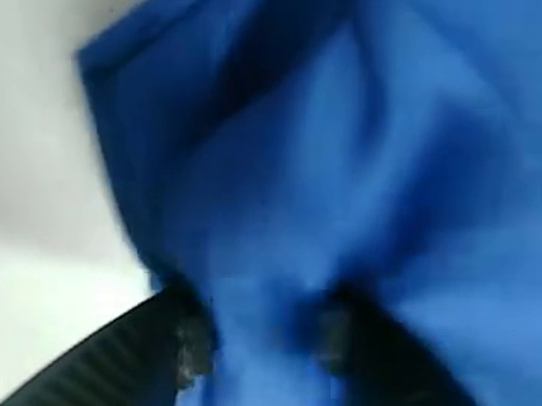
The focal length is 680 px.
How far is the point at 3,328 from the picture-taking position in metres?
0.127

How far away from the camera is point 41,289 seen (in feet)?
0.389

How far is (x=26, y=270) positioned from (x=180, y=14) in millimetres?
54

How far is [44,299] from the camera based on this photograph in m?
0.120

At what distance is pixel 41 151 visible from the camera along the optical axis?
100 mm

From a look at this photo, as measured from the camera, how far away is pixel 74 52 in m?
0.090

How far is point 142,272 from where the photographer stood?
0.113 metres

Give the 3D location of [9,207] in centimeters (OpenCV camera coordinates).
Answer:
(-4.2, 0.1, 10.8)

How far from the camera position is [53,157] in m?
0.101

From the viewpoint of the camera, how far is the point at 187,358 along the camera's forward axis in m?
0.116

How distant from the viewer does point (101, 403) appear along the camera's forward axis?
93mm

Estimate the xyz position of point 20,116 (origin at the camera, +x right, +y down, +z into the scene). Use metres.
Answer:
(-0.036, -0.012, 0.097)

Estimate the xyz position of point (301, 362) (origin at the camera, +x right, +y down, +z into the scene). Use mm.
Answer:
(5, 28, 119)
